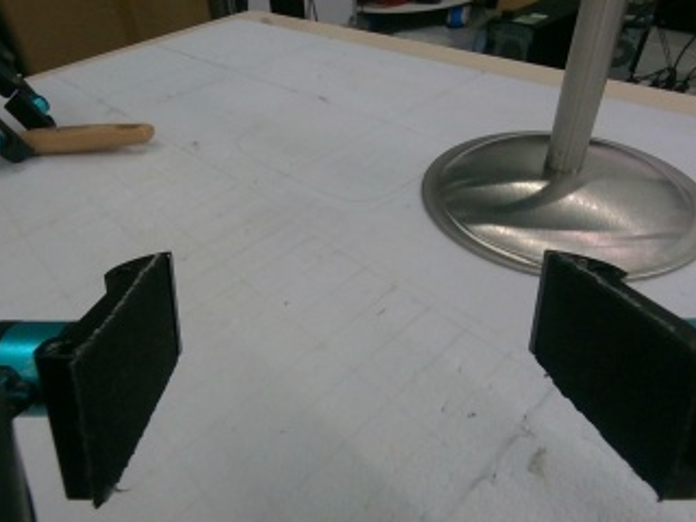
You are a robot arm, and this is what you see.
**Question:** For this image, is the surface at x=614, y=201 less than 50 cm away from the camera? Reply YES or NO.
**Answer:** YES

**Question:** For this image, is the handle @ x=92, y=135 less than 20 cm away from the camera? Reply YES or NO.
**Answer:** NO

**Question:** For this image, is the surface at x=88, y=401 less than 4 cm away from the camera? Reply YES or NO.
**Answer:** NO

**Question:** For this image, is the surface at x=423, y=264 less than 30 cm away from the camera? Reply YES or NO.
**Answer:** YES

